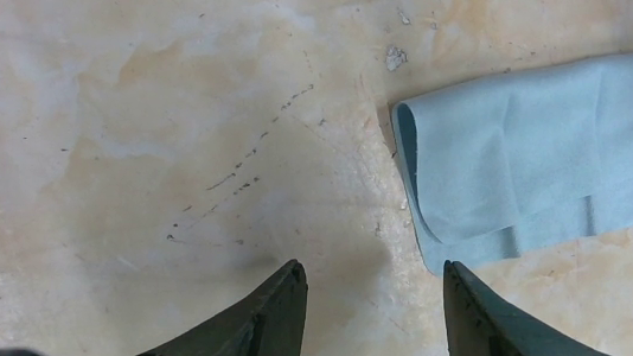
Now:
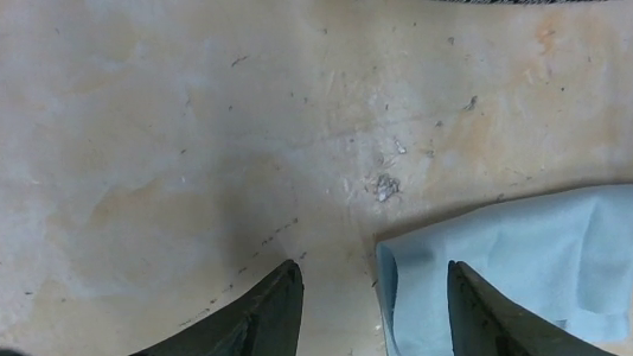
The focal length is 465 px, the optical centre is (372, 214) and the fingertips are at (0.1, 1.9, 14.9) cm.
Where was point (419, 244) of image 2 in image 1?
[434, 111]
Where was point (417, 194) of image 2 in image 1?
[426, 64]
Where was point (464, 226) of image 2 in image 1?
[475, 93]
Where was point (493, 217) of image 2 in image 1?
[503, 84]
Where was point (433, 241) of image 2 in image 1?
[447, 109]
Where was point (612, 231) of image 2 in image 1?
[625, 99]
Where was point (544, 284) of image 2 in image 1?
[563, 160]
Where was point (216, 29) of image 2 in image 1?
out of view
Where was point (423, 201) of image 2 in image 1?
[433, 71]
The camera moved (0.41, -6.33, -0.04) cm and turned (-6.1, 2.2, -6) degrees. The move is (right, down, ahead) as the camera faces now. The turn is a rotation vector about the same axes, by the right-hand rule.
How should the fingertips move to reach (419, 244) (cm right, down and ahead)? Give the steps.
Same point in image 1: (434, 111)
Lens distortion: small
With the camera's turn undone = (434, 111) rotated by (6.1, -2.2, 6) degrees = (431, 65)
Disparity in y = 65 - 244 = -179 px
Pixels from centre = 65 - 214 = -149 px
Depth = (focal length * move down - pixels from centre * move ahead) / disparity = (465 * (-6.33) - (-149) * (-0.04)) / (-179) = (-2943.45 - 5.96) / (-179) = -2949.41 / (-179) = 16.5 cm
Right of the camera = (x - centre x) * depth / focal length = (419 - 372) * 16.5 / 465 = 1.7 cm
Down from the camera = (y - centre y) * depth / focal length = (244 - 214) * 16.5 / 465 = 1.1 cm
Offset = (right, down, depth) - fingertips = (1.7, 1.1, 16.5) - (0.1, 1.9, 14.9) = (1.6, -0.8, 1.6) cm
Between the fingers? no
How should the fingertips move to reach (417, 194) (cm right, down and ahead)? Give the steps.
Same point in image 1: (426, 64)
Lens distortion: small
With the camera's turn undone = (426, 64) rotated by (6.1, -2.2, 6) degrees = (428, 14)
Disparity in y = 14 - 194 = -180 px
Pixels from centre = 14 - 214 = -200 px
Depth = (focal length * move down - pixels from centre * move ahead) / disparity = (465 * (-6.33) - (-200) * (-0.04)) / (-180) = (-2943.45 - 8) / (-180) = -2951.45 / (-180) = 16.4 cm
Right of the camera = (x - centre x) * depth / focal length = (417 - 372) * 16.4 / 465 = 1.6 cm
Down from the camera = (y - centre y) * depth / focal length = (194 - 214) * 16.4 / 465 = -0.7 cm
Offset = (right, down, depth) - fingertips = (1.6, -0.7, 16.4) - (0.1, 1.9, 14.9) = (1.5, -2.6, 1.5) cm
Between the fingers? no
